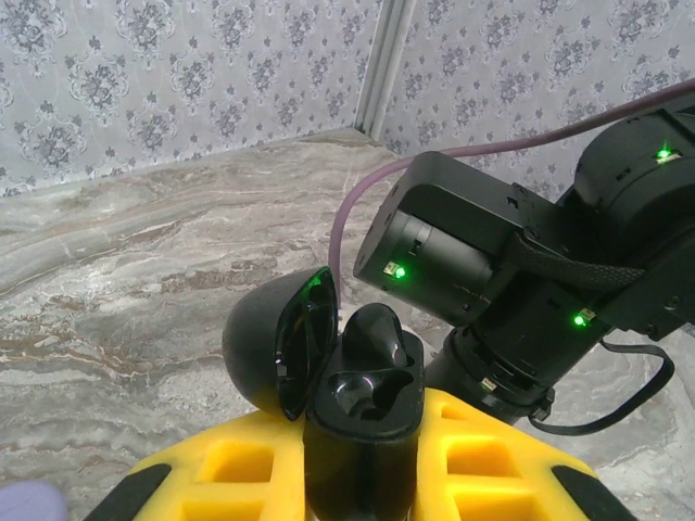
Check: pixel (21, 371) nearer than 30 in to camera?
yep
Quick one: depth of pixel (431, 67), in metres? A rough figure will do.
roughly 0.75 m
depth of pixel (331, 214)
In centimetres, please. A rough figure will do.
roughly 57 cm
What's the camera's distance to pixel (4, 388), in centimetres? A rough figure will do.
roughly 30 cm
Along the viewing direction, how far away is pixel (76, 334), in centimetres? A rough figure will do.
roughly 35 cm
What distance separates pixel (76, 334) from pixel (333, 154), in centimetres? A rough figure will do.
roughly 47 cm
